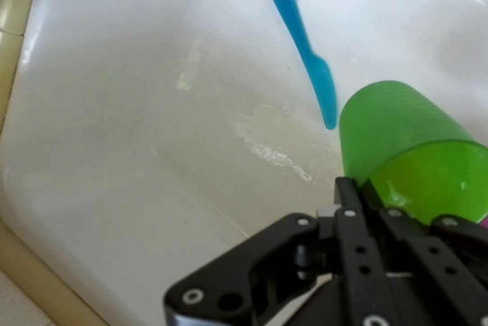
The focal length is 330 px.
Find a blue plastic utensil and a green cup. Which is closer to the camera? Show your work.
Blue plastic utensil: at (315, 64), depth ~ 34.7 cm
Green cup: at (434, 172), depth ~ 19.6 cm
Compare the depths: 19.6 < 34.7
Closer: green cup
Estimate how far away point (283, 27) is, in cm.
35.2
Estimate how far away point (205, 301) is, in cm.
8.4
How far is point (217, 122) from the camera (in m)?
0.406
